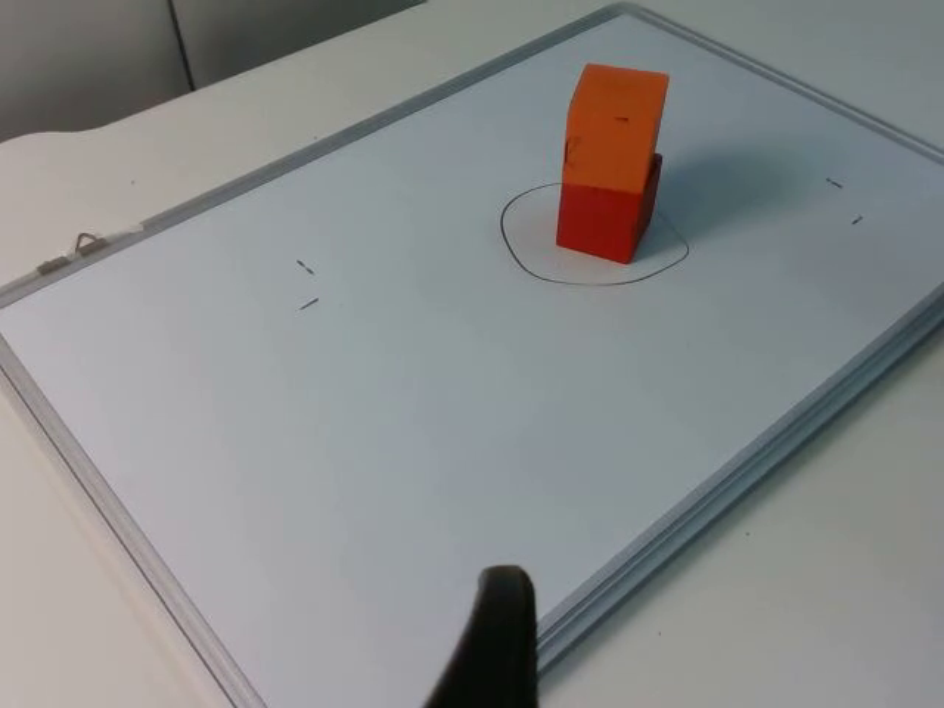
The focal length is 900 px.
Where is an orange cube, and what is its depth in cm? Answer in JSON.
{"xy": [614, 117], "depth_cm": 50.5}
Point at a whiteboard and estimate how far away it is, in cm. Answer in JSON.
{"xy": [322, 394], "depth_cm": 50.4}
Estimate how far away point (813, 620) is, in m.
0.418
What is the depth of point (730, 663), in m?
0.404
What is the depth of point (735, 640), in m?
0.411
